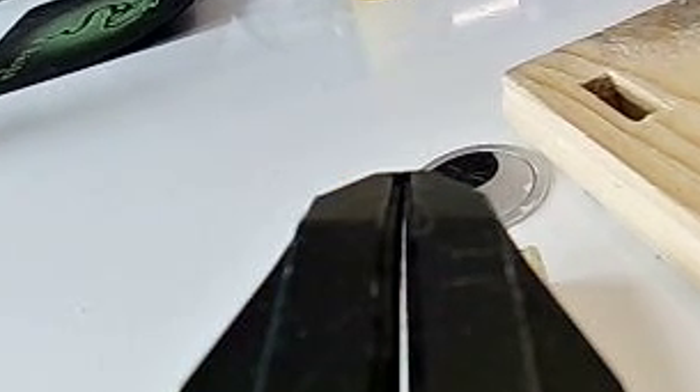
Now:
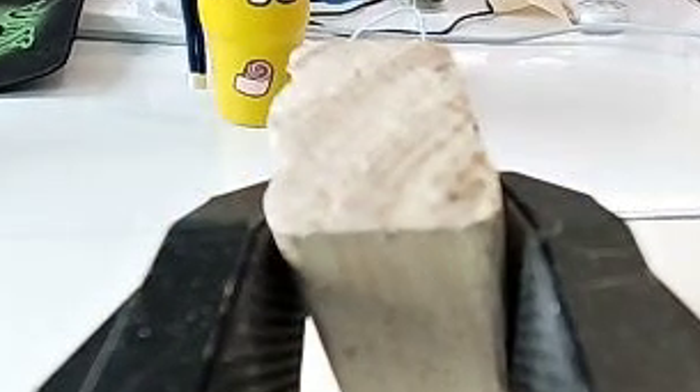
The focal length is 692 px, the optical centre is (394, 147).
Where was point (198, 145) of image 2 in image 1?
[343, 20]
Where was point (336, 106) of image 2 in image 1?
moved
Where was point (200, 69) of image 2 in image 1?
out of view
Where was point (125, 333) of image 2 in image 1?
on the gripper
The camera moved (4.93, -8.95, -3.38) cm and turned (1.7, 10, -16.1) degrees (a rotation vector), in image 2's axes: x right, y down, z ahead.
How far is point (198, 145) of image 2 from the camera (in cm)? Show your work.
In image 1: (343, 20)
Lens distortion: small
Corrected for the turn = (343, 20) rotated by (-1.7, -10, 16.1) degrees = (257, 12)
Parallax in y = 12 − 145 = -133 px
Pixels from centre = 12 − 147 = -135 px
Depth = (focal length × move down − pixels from centre × move ahead) / parallax = (692 × (-8.95) − (-135) × (-3.38)) / (-133) = (-6193.4 − 456.3) / (-133) = -6649.7 / (-133) = 50.0 cm
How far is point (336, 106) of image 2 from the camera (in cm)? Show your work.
In image 1: it moved, so can't triangulate
Depth by eye ≈ 8.9 cm
